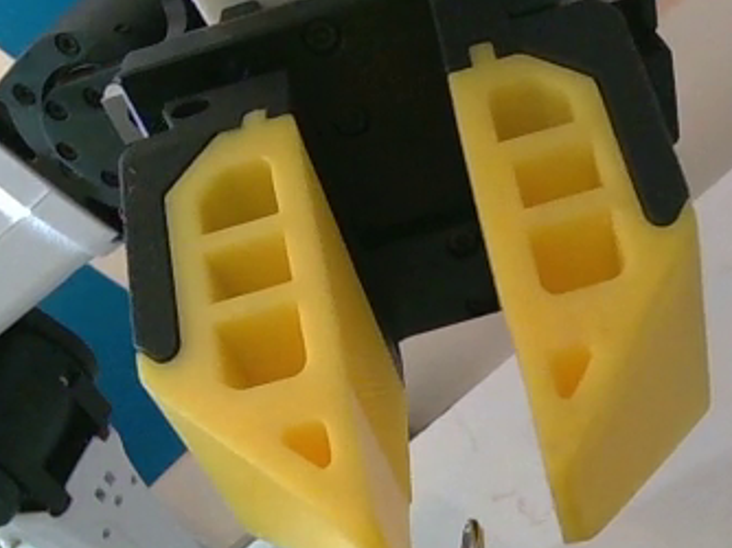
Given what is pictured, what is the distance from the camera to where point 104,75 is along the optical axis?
9.20 inches

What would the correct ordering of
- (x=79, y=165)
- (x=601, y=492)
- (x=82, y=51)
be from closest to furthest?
(x=601, y=492), (x=82, y=51), (x=79, y=165)

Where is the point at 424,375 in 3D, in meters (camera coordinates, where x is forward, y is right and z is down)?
(0.874, 0.061, 0.104)

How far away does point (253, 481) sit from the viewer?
101 mm

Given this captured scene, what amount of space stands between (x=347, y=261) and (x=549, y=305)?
0.142 ft

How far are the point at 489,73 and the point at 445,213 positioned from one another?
44 millimetres

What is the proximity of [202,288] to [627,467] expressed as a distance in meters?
0.057

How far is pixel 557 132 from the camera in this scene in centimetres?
11.0

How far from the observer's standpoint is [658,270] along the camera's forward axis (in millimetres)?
97

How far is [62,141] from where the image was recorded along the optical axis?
25.2 cm

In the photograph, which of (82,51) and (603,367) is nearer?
(603,367)

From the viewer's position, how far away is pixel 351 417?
99 mm

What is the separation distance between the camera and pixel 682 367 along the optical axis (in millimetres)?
101

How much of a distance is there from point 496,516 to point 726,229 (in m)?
0.282

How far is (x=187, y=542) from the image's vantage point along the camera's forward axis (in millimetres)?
555

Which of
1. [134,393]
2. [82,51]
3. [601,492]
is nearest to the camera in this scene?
[601,492]

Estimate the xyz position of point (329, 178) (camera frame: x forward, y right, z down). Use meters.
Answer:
(0.153, -0.006, -0.016)

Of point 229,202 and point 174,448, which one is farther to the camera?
point 174,448

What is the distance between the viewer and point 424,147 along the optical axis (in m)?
0.150

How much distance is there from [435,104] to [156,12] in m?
0.123

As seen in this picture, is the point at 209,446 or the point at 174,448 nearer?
the point at 209,446

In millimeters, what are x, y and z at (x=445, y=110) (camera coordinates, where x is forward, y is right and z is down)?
(146, 14, -27)

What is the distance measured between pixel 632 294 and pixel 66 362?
0.405 m
